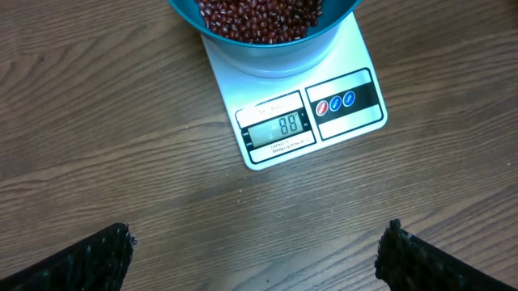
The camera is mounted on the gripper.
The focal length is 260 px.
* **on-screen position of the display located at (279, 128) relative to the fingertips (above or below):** above
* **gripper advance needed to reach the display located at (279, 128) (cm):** 17.2
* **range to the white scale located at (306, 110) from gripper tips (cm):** 18.6
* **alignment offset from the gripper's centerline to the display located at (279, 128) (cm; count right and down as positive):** [+2.0, +2.6]
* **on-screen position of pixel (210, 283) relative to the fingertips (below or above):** below
